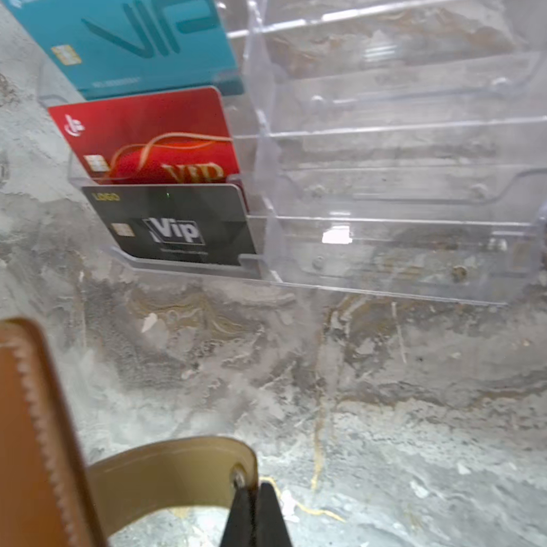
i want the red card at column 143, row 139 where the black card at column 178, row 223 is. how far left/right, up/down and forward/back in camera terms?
1.1 centimeters to the right, 3.0 centimeters down, 1.8 centimeters forward
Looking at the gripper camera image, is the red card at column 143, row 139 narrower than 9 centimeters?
yes
